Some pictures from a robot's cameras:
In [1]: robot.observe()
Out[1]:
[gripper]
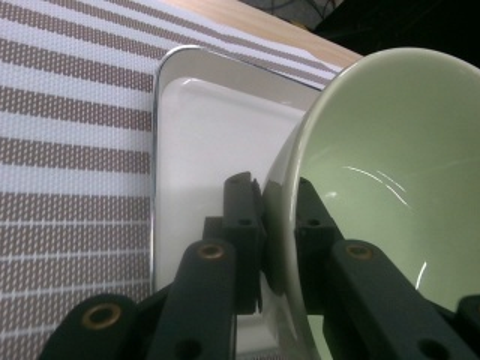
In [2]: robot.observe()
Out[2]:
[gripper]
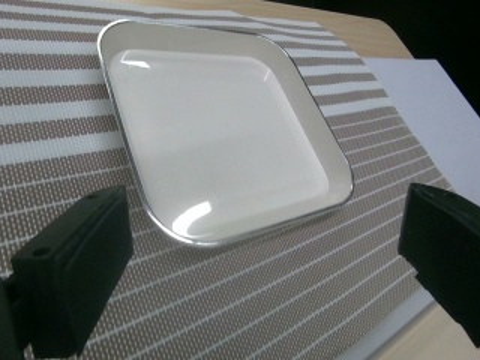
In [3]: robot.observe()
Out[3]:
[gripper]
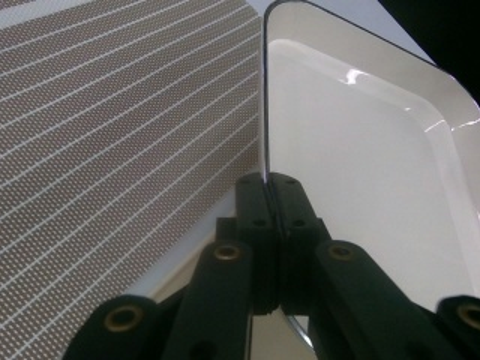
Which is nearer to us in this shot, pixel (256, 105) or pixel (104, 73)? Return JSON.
{"answer": "pixel (104, 73)"}
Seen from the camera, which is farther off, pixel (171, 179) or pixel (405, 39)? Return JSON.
{"answer": "pixel (405, 39)"}
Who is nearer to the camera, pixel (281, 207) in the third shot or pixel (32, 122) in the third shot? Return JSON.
{"answer": "pixel (281, 207) in the third shot"}
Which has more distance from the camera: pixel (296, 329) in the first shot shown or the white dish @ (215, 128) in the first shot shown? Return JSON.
{"answer": "white dish @ (215, 128) in the first shot shown"}
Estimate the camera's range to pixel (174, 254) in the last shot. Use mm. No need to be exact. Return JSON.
{"answer_mm": 174}
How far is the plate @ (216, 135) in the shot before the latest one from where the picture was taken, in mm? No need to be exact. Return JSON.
{"answer_mm": 215}
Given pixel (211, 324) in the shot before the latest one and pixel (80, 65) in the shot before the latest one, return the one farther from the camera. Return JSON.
{"answer": "pixel (80, 65) in the shot before the latest one"}
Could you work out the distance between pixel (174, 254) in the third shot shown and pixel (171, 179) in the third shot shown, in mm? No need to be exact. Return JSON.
{"answer_mm": 44}
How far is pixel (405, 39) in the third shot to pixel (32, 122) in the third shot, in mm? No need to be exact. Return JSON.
{"answer_mm": 382}
